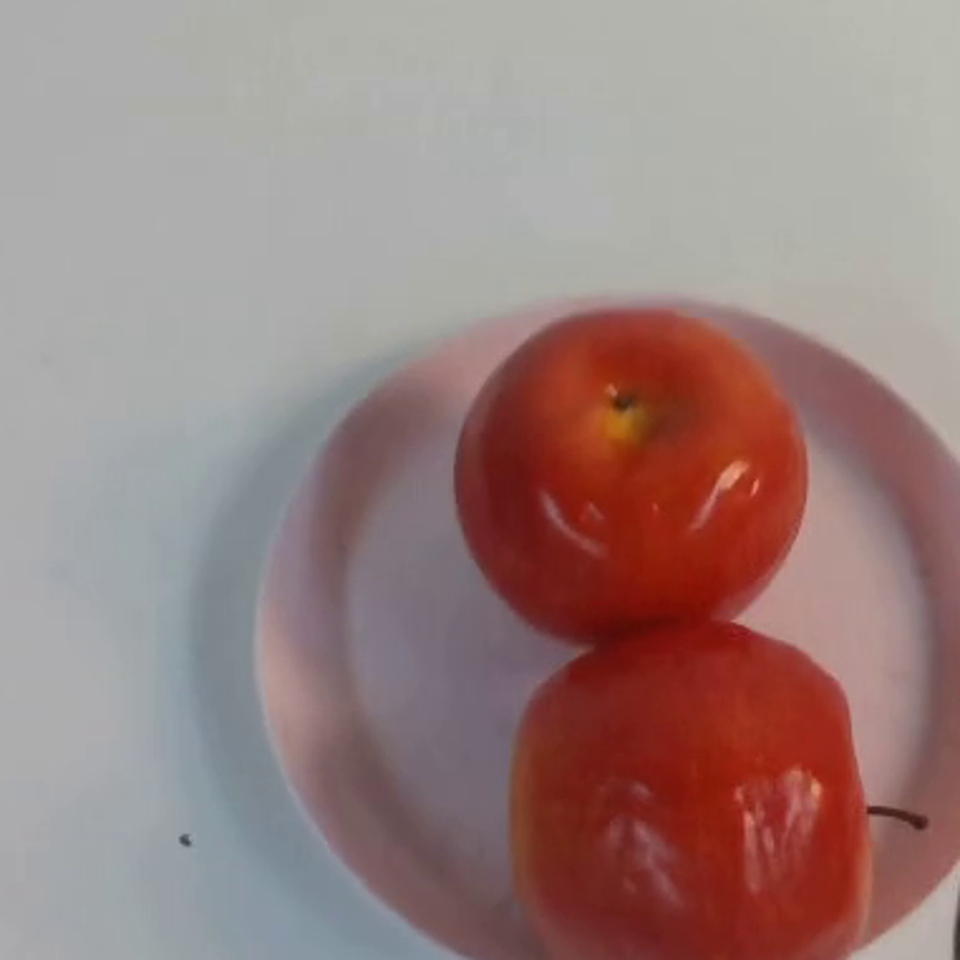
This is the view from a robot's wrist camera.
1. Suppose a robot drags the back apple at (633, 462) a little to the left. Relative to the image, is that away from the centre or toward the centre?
Toward the centre.
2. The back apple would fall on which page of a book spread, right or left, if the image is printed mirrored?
Left.
